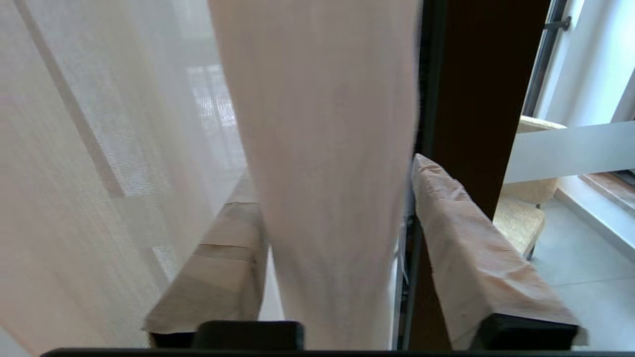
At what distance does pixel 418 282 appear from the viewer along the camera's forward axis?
1.317ft

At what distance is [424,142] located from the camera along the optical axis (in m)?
0.31

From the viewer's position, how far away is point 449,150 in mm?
313

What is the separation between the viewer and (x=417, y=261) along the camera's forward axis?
38.4cm

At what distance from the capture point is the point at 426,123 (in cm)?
30.2

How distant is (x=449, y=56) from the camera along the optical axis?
0.27 metres

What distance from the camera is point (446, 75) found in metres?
0.28

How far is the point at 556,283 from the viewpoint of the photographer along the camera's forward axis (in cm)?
143.9

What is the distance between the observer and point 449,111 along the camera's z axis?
29.3 cm
